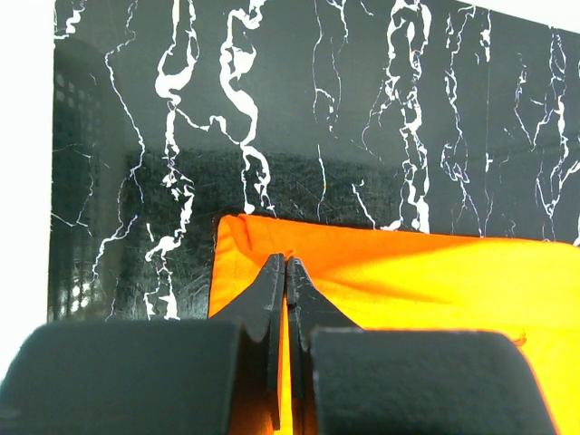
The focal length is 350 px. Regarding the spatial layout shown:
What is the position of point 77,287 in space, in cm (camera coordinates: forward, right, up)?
(20.4, -12.4, -3.9)

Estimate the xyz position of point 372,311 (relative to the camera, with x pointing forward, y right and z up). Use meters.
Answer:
(0.268, 0.062, -0.069)

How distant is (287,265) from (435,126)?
0.699 ft

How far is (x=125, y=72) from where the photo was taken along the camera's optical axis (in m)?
0.209

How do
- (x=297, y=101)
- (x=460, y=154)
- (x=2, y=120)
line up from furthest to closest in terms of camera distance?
1. (x=460, y=154)
2. (x=297, y=101)
3. (x=2, y=120)

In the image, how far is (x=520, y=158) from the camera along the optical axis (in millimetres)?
318

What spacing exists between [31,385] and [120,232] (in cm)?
19.7

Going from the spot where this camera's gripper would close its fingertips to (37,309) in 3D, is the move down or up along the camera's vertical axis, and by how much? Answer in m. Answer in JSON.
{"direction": "down", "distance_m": 0.030}

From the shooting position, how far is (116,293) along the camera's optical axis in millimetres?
211

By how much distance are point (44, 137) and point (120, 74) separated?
0.183 feet

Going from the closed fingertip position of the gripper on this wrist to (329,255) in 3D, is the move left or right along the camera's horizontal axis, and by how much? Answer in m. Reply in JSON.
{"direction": "right", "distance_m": 0.029}

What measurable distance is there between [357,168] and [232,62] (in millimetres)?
114

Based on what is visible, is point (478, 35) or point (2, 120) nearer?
point (2, 120)

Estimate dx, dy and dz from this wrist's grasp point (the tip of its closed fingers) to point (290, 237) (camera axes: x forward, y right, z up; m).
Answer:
(0.095, 0.001, 0.008)

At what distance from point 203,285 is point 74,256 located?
76 mm

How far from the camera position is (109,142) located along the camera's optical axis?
208mm

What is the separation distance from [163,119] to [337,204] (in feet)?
0.426

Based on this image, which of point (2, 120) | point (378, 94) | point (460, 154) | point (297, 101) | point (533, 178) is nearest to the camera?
point (2, 120)

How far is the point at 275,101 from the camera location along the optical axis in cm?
24.1

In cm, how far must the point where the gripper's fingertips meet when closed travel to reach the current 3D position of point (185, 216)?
10.1

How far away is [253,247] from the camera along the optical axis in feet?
0.768

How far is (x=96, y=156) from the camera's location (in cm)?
20.6

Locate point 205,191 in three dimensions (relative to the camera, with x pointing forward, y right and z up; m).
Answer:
(0.227, -0.055, 0.019)

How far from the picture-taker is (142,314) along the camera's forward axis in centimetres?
21.6

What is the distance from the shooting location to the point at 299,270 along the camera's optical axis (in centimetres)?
12.4

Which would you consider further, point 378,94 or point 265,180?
point 378,94

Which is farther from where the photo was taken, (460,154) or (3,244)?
(460,154)
